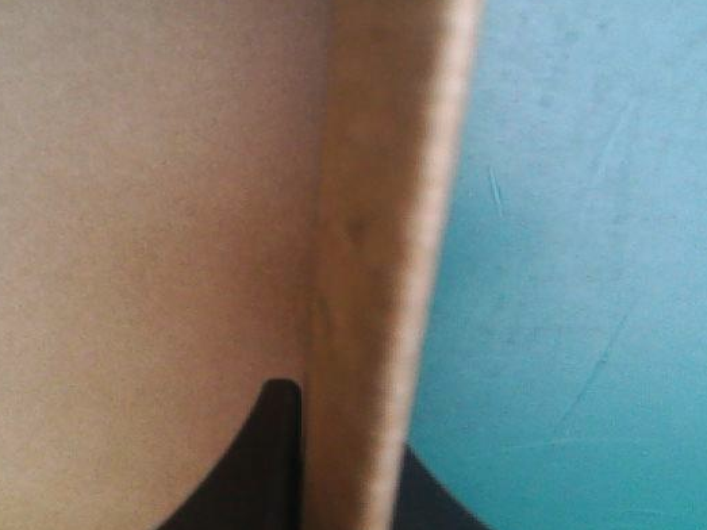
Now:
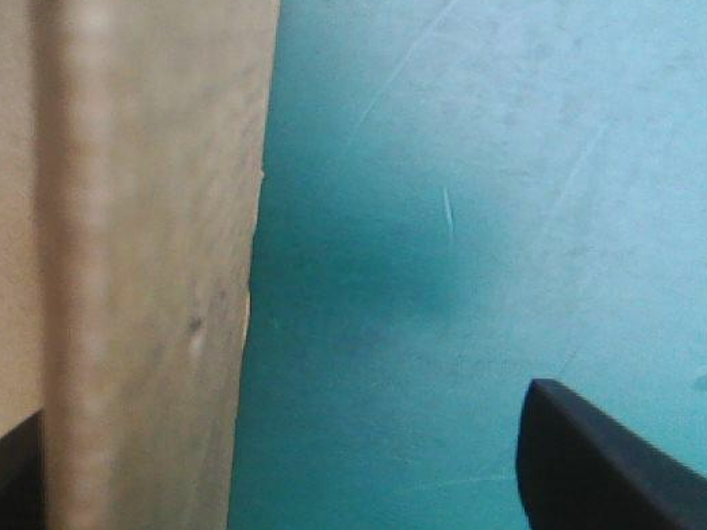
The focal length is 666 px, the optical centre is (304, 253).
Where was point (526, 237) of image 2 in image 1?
[570, 212]
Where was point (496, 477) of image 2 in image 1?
[564, 438]
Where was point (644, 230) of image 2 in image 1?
[679, 197]
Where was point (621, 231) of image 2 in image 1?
[657, 200]
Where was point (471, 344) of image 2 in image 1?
[528, 313]
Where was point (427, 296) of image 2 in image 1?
[485, 273]
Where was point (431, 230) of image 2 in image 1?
[483, 212]
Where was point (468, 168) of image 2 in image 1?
[511, 154]
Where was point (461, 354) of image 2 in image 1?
[520, 324]
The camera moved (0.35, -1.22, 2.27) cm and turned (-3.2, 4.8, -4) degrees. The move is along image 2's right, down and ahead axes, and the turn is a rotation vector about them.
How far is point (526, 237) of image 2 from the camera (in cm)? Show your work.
Match in image 1: (570, 212)
Lens distortion: small
Without the rotation = (570, 212) rotated by (3.2, -4.8, 4) degrees = (512, 193)
Parallax in y = 193 - 237 = -44 px
Pixels from centre = 193 - 253 = -60 px
Depth = (focal length * move down - pixels from centre * move ahead) / parallax = (666 * (-1.22) - (-60) * 2.27) / (-44) = (-812.52 - (-136.2)) / (-44) = -676.32 / (-44) = 15.4 cm
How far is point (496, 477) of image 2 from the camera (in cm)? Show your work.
Match in image 1: (564, 438)
Lens distortion: small
Without the rotation = (564, 438) rotated by (3.2, -4.8, 4) degrees = (487, 409)
Parallax in y = 409 - 477 = -68 px
Pixels from centre = 409 - 253 = 156 px
Depth = (focal length * move down - pixels from centre * move ahead) / parallax = (666 * (-1.22) - 156 * 2.27) / (-68) = (-812.52 - 354.12) / (-68) = -1166.64 / (-68) = 17.2 cm
